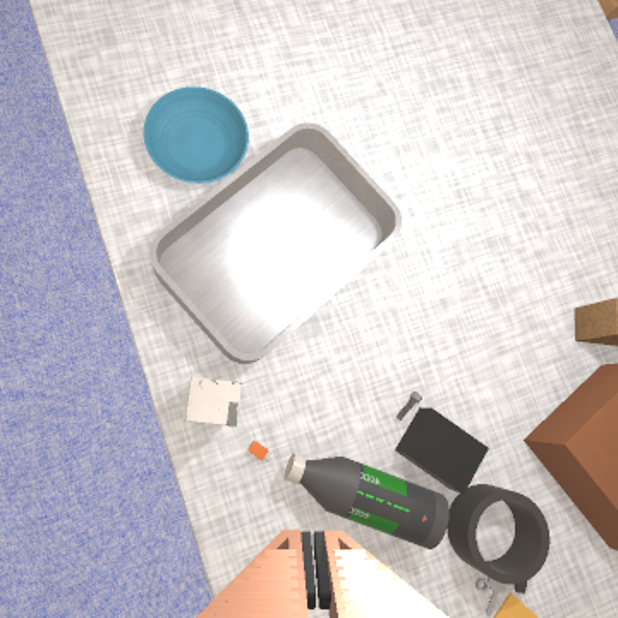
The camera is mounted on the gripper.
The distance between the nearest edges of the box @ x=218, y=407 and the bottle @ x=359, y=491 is 7.8 centimetres.
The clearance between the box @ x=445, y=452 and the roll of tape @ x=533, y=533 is 1.1 centimetres.
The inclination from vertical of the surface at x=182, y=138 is 90 deg.
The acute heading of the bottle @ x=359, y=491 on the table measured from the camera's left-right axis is 20 deg.
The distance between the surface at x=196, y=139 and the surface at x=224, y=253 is 14.9 centimetres.
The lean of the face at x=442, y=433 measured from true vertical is 90 deg.
